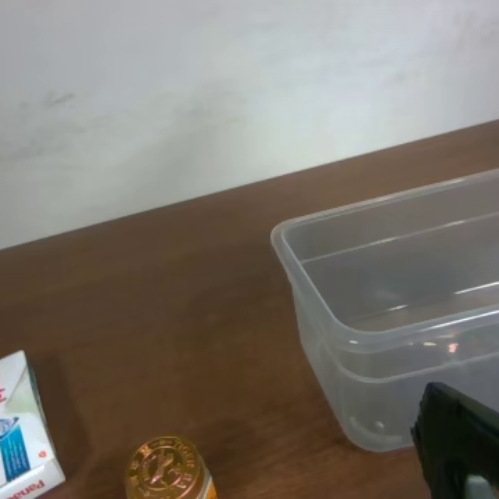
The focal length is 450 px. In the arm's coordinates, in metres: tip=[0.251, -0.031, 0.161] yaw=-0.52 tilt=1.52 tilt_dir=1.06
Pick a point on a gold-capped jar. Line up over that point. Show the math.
Gold-capped jar: at (167, 473)
Spot straight below the gripper: below the image
Gap right in the image ≈ -0.040 m
Gap up in the image ≈ 0.072 m
Image right, in the arm's axes = (cos(yaw), sin(yaw)) = (cos(-0.52), sin(-0.52)) = (0.868, -0.497)
Image up, in the arm's axes = (-sin(yaw), cos(yaw)) = (0.497, 0.868)
Move = gap right * image right + gap up * image up = -0.040 * (0.868, -0.497) + 0.072 * (0.497, 0.868) = (0.001, 0.082) m
New position = tip + move = (0.251, -0.031) + (0.001, 0.082) = (0.252, 0.051) m
Distance to move = sqrt(0.001^2 + 0.082^2) = 0.082 m
Lined up before moving (within 0.02 m)? 0.082 >= 0.02, so no
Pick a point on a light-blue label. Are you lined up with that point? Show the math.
Light-blue label: at (6, 427)
Spot straight below the gripper: below the image
Gap right in the image ≈ -0.158 m
Gap up in the image ≈ 0.132 m
Image right, in the arm's axes = (cos(yaw), sin(yaw)) = (cos(-0.52), sin(-0.52)) = (0.868, -0.497)
Image up, in the arm's axes = (-sin(yaw), cos(yaw)) = (0.497, 0.868)
Move = gap right * image right + gap up * image up = -0.158 * (0.868, -0.497) + 0.132 * (0.497, 0.868) = (-0.072, 0.193) m
New position = tip + move = (0.251, -0.031) + (-0.072, 0.193) = (0.179, 0.162) m
Distance to move = sqrt((-0.072)^2 + 0.193^2) = 0.206 m
Lined up (within 0.02 m)? 0.206 >= 0.02, so no
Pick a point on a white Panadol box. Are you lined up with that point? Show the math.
White Panadol box: at (22, 471)
Spot straight below the gripper: below the image
Gap right in the image ≈ -0.136 m
Gap up in the image ≈ 0.101 m
Image right, in the arm's axes = (cos(yaw), sin(yaw)) = (cos(-0.52), sin(-0.52)) = (0.868, -0.497)
Image up, in the arm's axes = (-sin(yaw), cos(yaw)) = (0.497, 0.868)
Move = gap right * image right + gap up * image up = -0.136 * (0.868, -0.497) + 0.101 * (0.497, 0.868) = (-0.068, 0.155) m
New position = tip + move = (0.251, -0.031) + (-0.068, 0.155) = (0.183, 0.124) m
Distance to move = sqrt((-0.068)^2 + 0.155^2) = 0.169 m
Lined up (within 0.02 m)? 0.169 >= 0.02, so no
